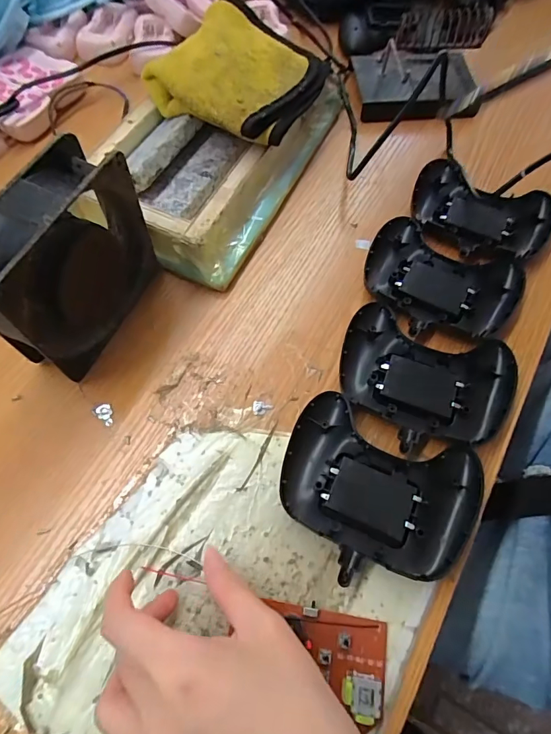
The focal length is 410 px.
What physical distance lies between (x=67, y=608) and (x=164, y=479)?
0.298 ft

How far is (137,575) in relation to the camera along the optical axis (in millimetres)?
254

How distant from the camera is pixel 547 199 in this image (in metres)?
0.38

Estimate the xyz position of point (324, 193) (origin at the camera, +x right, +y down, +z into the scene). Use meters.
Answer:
(0.047, -0.169, 0.402)

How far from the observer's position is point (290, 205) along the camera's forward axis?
387 millimetres

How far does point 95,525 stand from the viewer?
0.27 metres

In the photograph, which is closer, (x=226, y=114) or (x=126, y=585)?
(x=126, y=585)

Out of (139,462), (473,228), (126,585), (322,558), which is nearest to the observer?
(126,585)

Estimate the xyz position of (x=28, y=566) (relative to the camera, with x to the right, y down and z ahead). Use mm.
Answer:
(-155, 125, 259)

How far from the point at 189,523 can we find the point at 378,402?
0.507 feet

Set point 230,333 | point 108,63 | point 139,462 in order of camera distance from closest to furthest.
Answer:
point 139,462, point 230,333, point 108,63

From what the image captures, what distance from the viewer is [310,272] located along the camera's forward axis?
0.36 meters

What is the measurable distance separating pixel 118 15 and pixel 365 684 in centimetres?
69.3

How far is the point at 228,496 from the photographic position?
10.89 inches

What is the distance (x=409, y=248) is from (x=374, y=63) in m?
0.25

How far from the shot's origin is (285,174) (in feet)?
1.26

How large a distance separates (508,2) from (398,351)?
55.8 cm

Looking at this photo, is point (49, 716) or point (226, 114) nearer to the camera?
point (49, 716)

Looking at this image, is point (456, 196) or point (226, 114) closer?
point (226, 114)

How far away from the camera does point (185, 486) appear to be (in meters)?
0.28

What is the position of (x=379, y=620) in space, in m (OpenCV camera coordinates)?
(0.062, 0.151, 0.247)

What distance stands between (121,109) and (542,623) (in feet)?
2.05

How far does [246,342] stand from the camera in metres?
0.33
